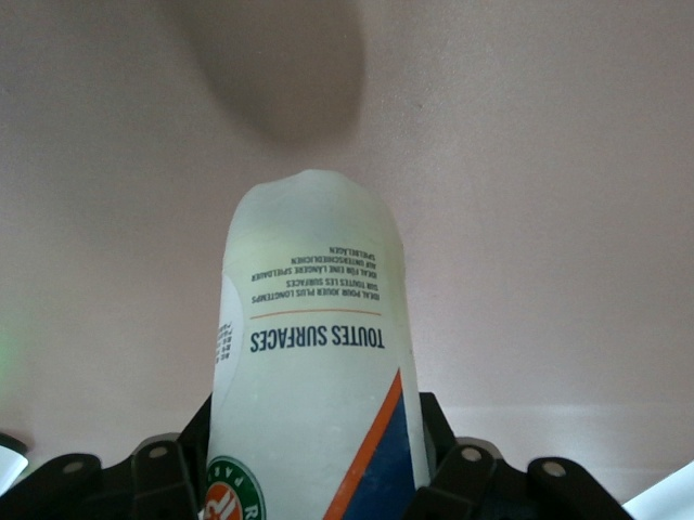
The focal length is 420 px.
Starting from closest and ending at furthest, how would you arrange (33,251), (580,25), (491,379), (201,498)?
(201,498) < (580,25) < (33,251) < (491,379)

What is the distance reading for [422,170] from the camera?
9.35 inches

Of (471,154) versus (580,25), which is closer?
(580,25)

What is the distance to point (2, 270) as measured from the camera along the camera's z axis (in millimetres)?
305

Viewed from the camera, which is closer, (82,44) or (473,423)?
(82,44)

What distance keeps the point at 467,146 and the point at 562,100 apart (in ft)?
0.161

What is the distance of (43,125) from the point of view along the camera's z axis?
0.219 meters

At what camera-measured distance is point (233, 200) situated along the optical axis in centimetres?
25.5

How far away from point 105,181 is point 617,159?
0.292 meters

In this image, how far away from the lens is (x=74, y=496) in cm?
9.6

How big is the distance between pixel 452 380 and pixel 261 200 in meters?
0.331

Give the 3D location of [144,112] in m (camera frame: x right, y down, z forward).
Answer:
(-0.105, -0.078, 0.213)

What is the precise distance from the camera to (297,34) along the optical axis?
18.5 cm

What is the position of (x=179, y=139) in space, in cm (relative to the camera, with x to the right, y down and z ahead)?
(-9.2, -6.7, 22.4)

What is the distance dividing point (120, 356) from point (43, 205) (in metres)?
0.186

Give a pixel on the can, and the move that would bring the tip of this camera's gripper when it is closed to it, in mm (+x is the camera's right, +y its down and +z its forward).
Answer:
(315, 367), offset (0, -33, -46)

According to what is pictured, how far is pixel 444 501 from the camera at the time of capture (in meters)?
0.086

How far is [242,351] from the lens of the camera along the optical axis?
0.411 ft
